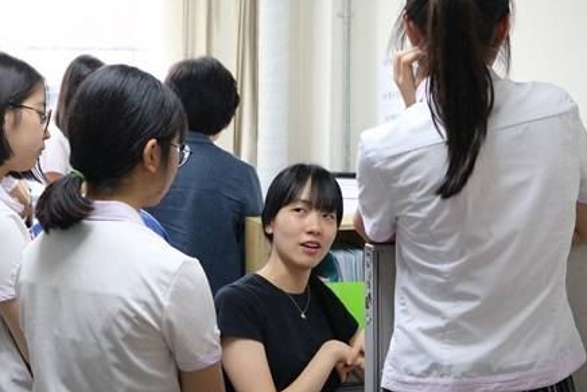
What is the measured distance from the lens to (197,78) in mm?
2605

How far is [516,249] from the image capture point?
1.33 meters

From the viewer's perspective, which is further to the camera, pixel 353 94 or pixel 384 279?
pixel 353 94

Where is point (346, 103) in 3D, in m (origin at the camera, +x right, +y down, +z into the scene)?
(0.22, -0.39, 3.96)

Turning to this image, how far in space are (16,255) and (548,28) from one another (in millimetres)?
1635

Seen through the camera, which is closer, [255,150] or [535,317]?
[535,317]

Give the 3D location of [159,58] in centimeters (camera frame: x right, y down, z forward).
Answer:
(-58, -59, 400)

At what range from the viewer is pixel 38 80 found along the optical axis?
6.02ft

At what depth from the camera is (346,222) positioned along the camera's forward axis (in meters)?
2.40

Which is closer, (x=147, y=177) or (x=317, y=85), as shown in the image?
(x=147, y=177)

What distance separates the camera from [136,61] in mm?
4085

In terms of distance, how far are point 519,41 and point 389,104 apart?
96 centimetres

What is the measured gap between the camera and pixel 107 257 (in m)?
1.28

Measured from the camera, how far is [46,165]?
3.07 metres

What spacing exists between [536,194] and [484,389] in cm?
29

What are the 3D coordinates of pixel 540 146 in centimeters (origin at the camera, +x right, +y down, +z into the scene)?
(35, -7, 133)

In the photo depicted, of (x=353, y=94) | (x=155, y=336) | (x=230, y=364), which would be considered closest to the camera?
(x=155, y=336)

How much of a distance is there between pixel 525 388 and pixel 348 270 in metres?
1.22

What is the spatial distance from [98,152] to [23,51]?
9.27 feet

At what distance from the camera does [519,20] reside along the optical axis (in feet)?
9.04

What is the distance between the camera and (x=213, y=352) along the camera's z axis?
4.32 ft

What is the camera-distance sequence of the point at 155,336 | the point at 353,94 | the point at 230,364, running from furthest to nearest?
the point at 353,94 → the point at 230,364 → the point at 155,336

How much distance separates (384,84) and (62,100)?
1.39m
